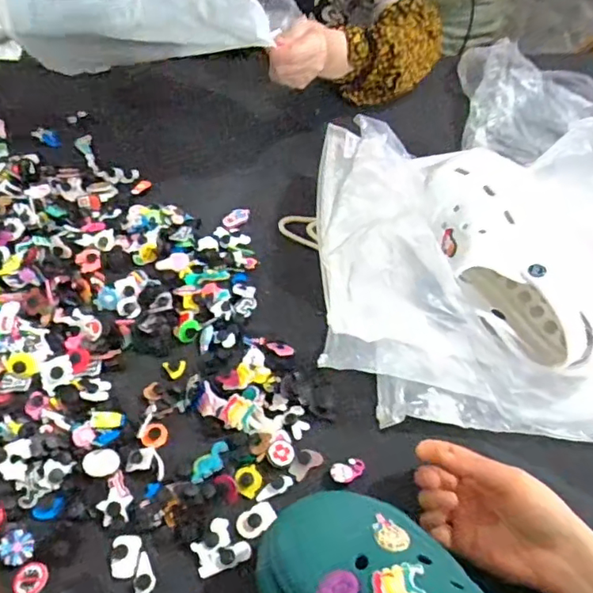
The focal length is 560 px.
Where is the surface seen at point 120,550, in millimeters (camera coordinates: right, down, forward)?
(-135, 195, 425)

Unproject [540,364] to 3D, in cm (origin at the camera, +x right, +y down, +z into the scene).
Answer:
(22.3, 6.2, 50.7)

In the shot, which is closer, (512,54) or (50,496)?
(50,496)

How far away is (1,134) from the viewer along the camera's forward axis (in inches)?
30.66

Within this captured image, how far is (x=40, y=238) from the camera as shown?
24.35 inches

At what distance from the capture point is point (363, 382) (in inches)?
20.33

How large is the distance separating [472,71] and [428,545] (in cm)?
71.1

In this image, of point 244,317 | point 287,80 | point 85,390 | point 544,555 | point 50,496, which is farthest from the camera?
point 287,80

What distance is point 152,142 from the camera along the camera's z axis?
0.837m

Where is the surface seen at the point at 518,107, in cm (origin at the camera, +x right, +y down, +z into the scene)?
(31.3, -26.6, 79.0)

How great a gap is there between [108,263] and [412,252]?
34.6 cm

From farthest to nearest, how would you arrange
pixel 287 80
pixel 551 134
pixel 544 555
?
pixel 551 134
pixel 287 80
pixel 544 555

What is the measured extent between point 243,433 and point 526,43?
2472 millimetres

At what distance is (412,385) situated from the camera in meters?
0.511

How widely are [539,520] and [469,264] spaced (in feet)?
0.736

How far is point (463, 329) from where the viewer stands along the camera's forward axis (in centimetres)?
47.7

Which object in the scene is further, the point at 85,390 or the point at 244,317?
the point at 244,317

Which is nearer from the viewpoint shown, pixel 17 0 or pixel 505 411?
pixel 505 411

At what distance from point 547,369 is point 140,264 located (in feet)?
1.408

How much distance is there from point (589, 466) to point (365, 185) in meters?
0.315

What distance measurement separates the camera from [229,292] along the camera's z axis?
588 mm

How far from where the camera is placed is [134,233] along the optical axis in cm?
64.7

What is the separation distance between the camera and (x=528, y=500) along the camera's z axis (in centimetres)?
39.7
